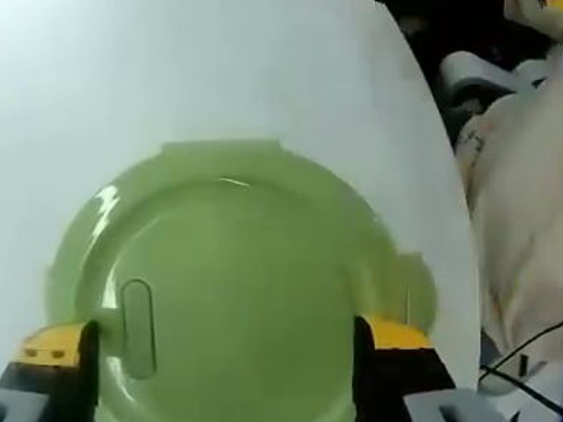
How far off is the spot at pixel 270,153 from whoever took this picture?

~0.130 m.

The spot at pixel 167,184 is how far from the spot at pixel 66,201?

~0.119 m.

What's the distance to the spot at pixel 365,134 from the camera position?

~0.228 m.

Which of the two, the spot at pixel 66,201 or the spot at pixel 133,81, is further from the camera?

The spot at pixel 133,81.

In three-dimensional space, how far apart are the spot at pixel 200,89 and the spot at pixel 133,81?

~0.057 m.

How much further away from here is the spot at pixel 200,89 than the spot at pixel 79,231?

~0.102 m.

